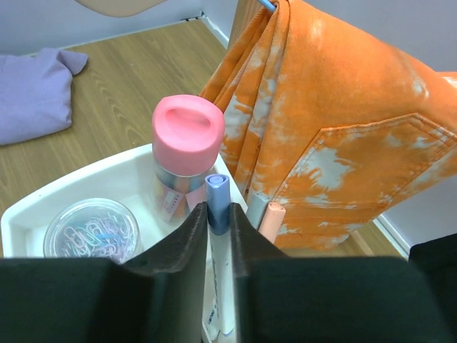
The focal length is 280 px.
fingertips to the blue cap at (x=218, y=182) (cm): 2
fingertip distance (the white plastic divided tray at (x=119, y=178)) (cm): 11
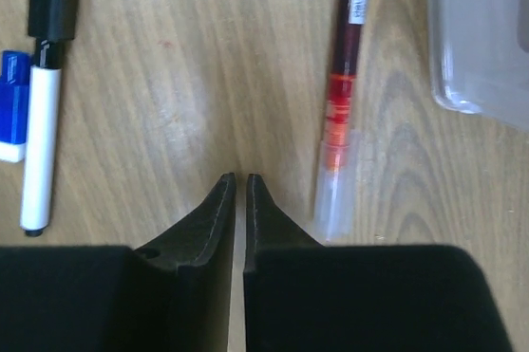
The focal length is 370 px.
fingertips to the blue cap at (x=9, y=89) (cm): 9
